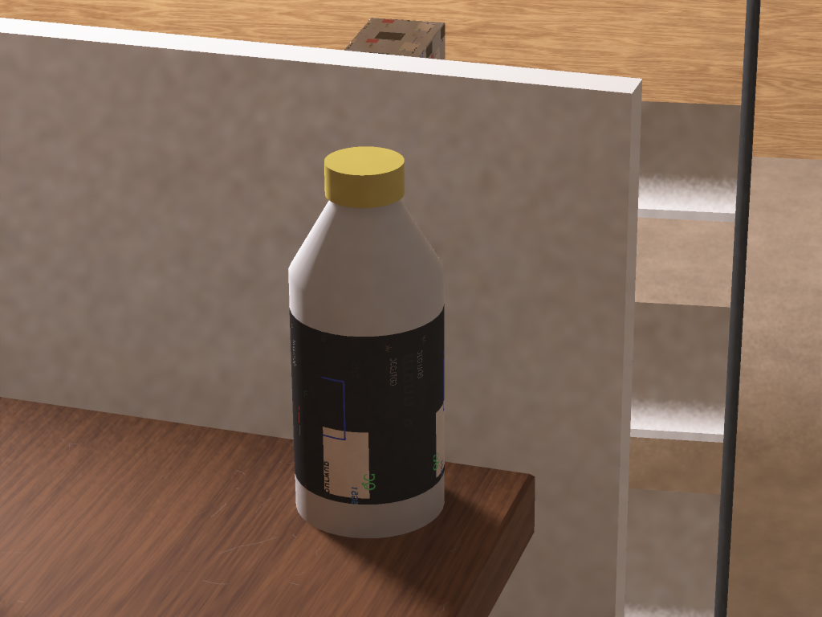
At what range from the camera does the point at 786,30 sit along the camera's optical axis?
11.258 feet

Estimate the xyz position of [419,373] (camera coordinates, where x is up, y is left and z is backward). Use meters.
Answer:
(-0.024, -0.003, -0.892)

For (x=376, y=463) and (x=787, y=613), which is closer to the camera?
(x=376, y=463)

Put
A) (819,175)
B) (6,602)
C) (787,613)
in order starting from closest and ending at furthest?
(6,602), (787,613), (819,175)

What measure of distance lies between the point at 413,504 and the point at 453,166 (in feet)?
0.629

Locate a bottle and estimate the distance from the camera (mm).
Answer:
[368, 357], 881 mm

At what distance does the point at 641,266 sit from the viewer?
3151 millimetres

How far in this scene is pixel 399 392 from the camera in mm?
890

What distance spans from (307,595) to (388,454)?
64 mm

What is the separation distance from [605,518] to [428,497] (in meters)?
0.195

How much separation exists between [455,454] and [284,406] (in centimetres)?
8.6

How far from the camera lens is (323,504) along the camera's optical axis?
0.914 meters

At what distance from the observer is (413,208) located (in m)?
1.059

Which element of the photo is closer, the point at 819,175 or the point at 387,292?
the point at 387,292

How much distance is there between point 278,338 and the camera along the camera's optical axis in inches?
43.65

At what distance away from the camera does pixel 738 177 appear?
1.784 metres

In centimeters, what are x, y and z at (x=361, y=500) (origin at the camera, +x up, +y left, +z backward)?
(-7.4, 1.9, -90.6)

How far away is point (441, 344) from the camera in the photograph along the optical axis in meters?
0.902
